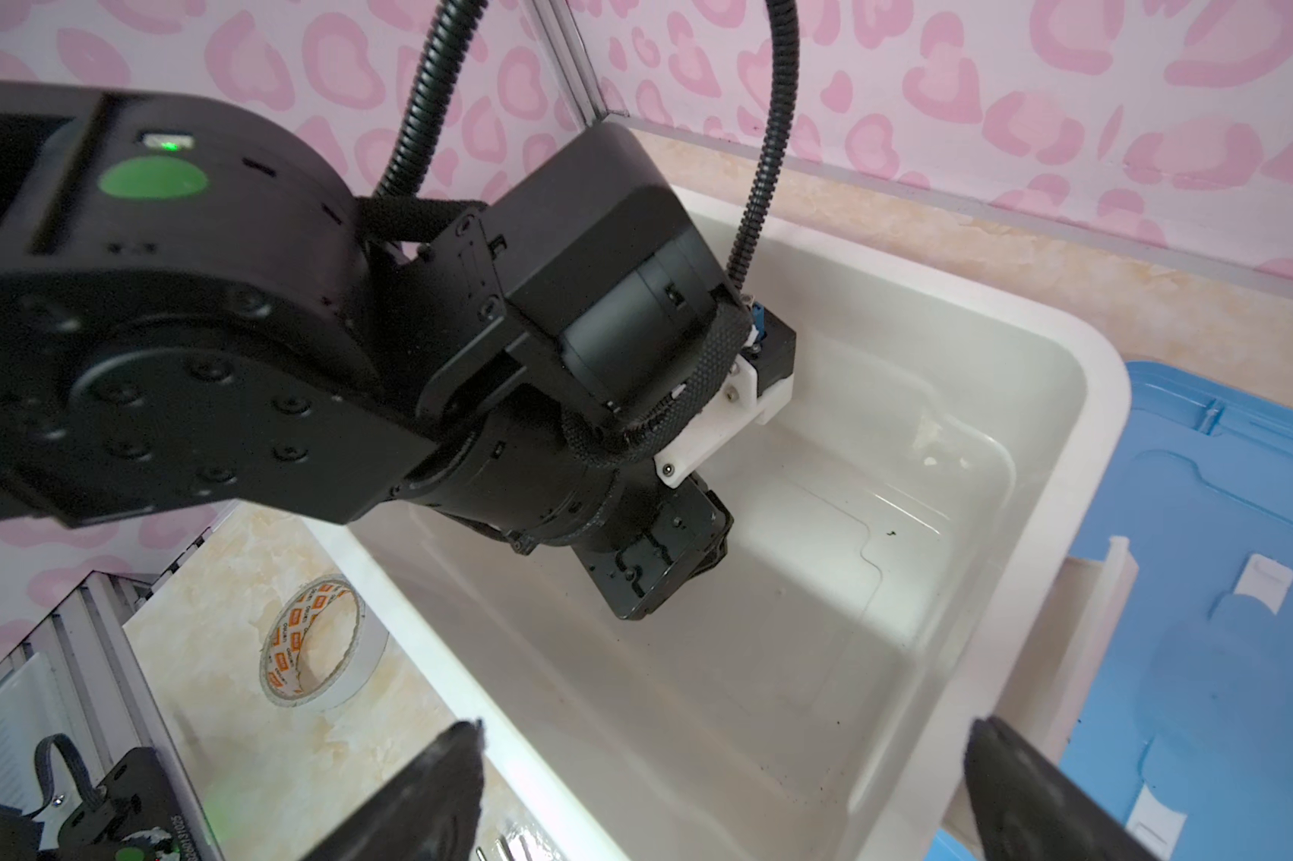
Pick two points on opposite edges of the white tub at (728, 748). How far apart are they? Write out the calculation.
Actual span ~ 24.7 cm
Edges: (513, 787), (1094, 331)
Apparent span = sqrt((1094 - 513)**2 + (787 - 331)**2) = 739 px
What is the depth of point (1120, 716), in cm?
26.8
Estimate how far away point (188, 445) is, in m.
0.10
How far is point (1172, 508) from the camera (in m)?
0.30
